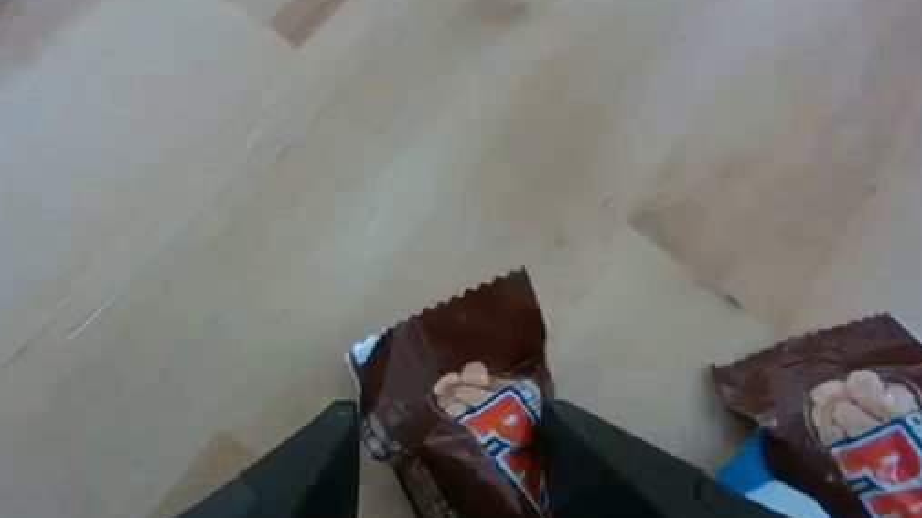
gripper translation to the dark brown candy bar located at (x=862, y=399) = 3.1 inches right, 0.1 inches up and 0.2 inches forward
